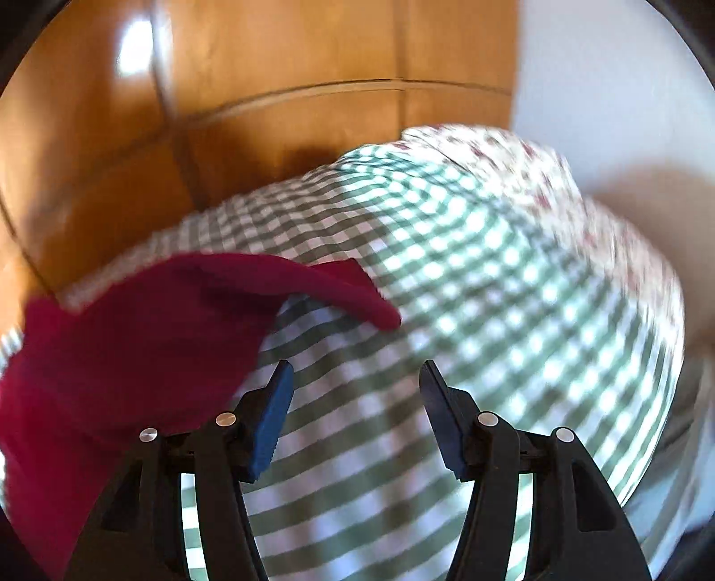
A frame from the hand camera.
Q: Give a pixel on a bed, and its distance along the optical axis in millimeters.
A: x=491, y=277, 244 mm
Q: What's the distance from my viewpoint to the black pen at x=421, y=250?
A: I can't answer that: there isn't a black pen in the photo.
